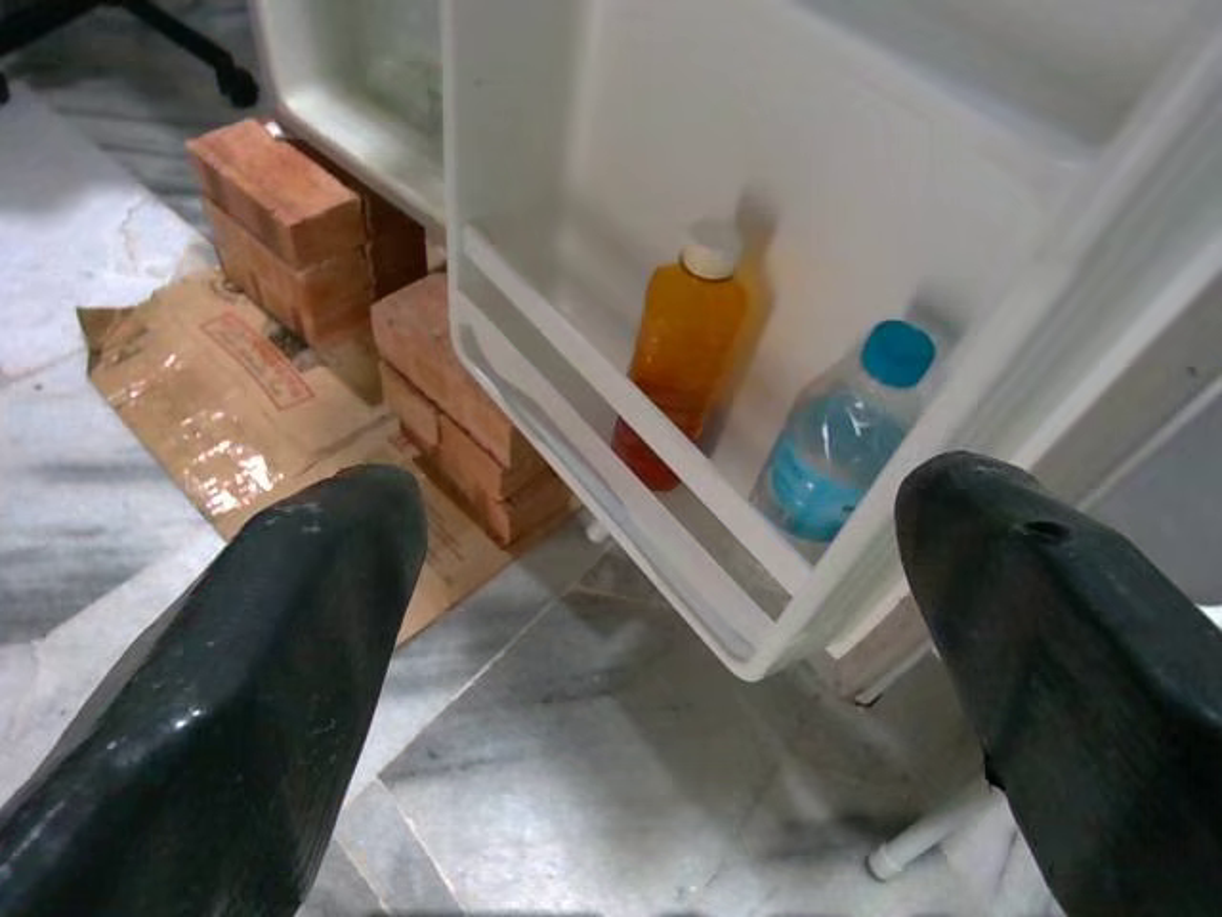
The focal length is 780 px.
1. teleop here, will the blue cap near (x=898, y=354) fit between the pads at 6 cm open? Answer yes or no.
yes
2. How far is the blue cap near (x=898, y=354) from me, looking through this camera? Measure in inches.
about 12.8 in
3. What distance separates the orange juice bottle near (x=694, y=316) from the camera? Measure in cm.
about 41.1 cm
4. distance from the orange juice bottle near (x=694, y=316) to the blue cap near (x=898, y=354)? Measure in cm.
about 11.9 cm
